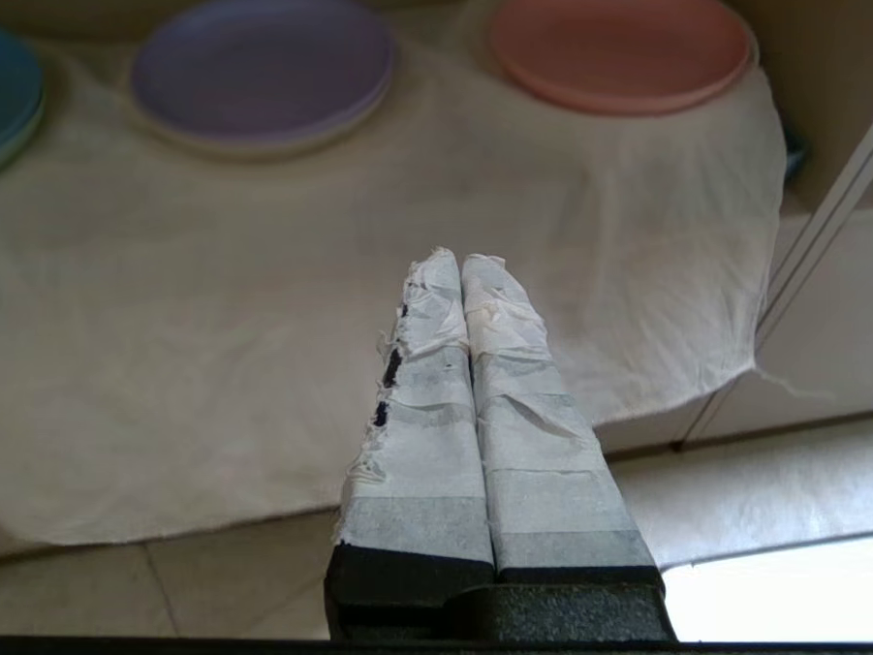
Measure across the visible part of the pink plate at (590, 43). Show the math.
Actual size ≈ 20.7 cm
Endpoints: (490, 46), (749, 39)
Apparent size = √((749 - 490)² + (46 - 39)²) = 259 px
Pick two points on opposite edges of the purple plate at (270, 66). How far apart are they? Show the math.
Actual size ≈ 20.3 cm
Endpoints: (133, 66), (391, 66)
Apparent size = 391 - 133 = 258 px
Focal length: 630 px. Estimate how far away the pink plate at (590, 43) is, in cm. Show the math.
Depth = focal length × actual size / apparent size = 630 × 20.7 / 259 = 50.4 cm
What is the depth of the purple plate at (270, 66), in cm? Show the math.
Depth = focal length × actual size / apparent size = 630 × 20.3 / 258 = 49.6 cm
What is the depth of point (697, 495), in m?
0.780
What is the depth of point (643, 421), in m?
0.716
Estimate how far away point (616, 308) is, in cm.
47.3
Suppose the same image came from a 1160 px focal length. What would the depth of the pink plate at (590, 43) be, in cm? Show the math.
Depth = focal length × actual size / apparent size = 1160 × 20.7 / 259 = 92.7 cm
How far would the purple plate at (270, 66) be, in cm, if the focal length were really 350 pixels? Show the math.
Depth = focal length × actual size / apparent size = 350 × 20.3 / 258 = 27.5 cm
